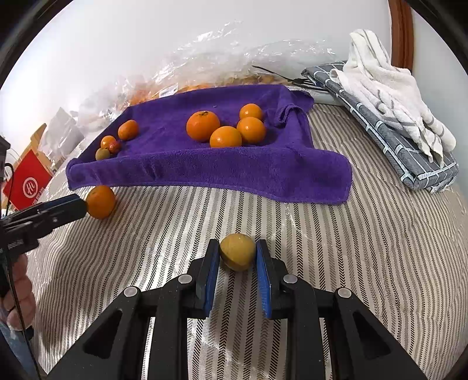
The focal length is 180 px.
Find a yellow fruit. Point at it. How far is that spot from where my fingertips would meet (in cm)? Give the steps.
Where the fingertips would meet: pixel (239, 248), depth ~ 12.9 cm
Yellow fruit: pixel (237, 255), depth ~ 10.6 cm
Forward = object depth - fingertip depth = 10.6 - 12.9 = -2.3 cm
Right of the fingertips ~ -0.1 cm
Down from the fingertips ~ -0.2 cm
Distance = sqrt(forward**2 + right**2 + down**2) = sqrt((-2.3)**2 + (-0.1)**2 + (-0.2)**2) = 2.3 cm
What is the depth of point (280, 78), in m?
0.320
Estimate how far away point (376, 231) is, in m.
0.119
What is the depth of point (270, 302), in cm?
6.5
